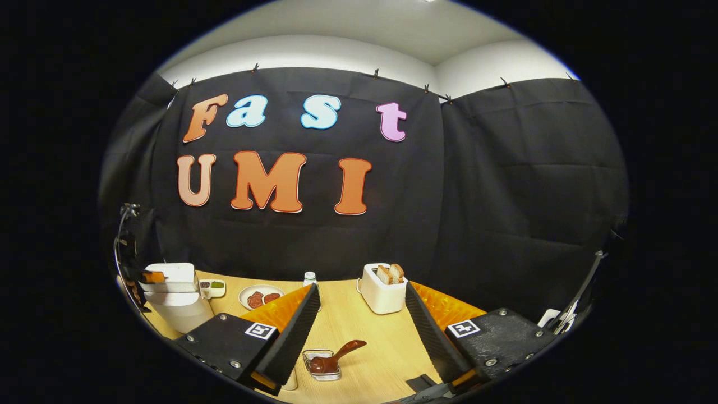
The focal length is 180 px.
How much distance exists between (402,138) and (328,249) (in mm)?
778

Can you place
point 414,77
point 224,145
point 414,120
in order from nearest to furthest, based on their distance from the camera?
point 224,145 → point 414,120 → point 414,77

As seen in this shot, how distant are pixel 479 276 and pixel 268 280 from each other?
1.014 meters

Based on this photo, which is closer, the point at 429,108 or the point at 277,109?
the point at 277,109

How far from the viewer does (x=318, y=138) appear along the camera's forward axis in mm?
783

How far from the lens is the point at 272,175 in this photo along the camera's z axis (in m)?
0.739

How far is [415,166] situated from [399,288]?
0.719 metres

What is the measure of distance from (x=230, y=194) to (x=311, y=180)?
412 millimetres

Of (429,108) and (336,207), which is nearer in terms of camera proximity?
(336,207)

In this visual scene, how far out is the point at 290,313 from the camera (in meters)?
0.094

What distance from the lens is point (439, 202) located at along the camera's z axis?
3.309 feet

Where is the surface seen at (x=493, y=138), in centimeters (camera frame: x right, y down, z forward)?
(68.4, -38.8, 66.5)

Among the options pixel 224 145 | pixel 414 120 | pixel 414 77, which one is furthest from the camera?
pixel 414 77

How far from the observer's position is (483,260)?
2.165ft

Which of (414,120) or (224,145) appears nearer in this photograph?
(224,145)

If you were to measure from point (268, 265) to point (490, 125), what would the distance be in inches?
55.88

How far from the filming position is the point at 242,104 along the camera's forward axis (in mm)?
636

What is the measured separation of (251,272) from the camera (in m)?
0.748

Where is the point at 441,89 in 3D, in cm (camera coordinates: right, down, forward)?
(77.1, -124.7, 121.9)

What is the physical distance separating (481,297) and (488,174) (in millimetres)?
682

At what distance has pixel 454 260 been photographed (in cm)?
82.4

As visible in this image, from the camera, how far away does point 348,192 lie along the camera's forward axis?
856mm

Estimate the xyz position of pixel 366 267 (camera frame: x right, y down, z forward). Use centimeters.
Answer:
(2.5, 27.5, 66.1)
